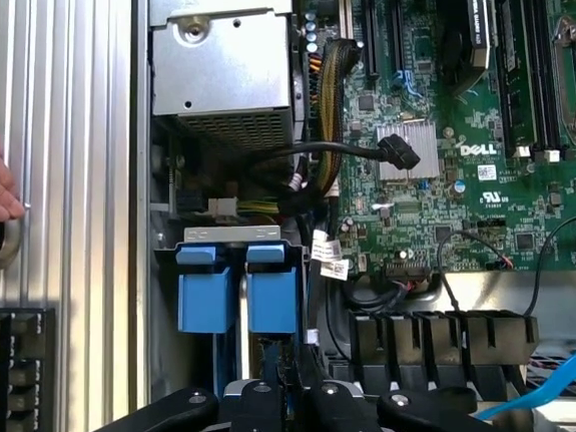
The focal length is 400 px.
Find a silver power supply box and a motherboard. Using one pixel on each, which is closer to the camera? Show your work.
Silver power supply box: pixel (220, 14), depth ≈ 18.1 cm
Motherboard: pixel (492, 139), depth ≈ 30.5 cm
Compare the depths: 18.1 < 30.5
Closer to the camera: silver power supply box
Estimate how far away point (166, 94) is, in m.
0.181
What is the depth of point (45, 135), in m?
0.373
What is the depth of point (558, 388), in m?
0.174
